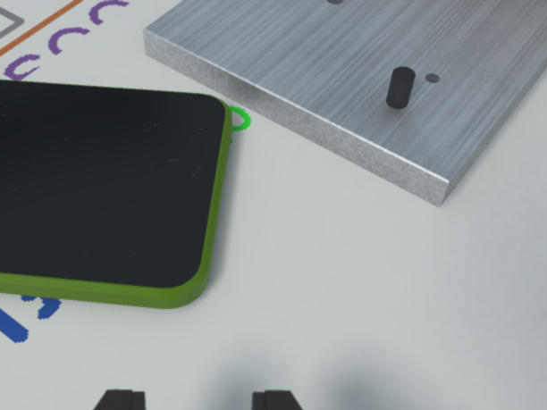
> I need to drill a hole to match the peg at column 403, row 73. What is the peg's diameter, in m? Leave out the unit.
0.006
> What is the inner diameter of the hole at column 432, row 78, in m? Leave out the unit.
0.004
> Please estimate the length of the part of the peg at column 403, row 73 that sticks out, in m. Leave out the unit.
0.010
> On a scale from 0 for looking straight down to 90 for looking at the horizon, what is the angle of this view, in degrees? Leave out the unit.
40
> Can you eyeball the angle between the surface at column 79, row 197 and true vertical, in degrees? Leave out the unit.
90
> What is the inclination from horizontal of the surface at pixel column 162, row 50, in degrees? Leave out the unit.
90
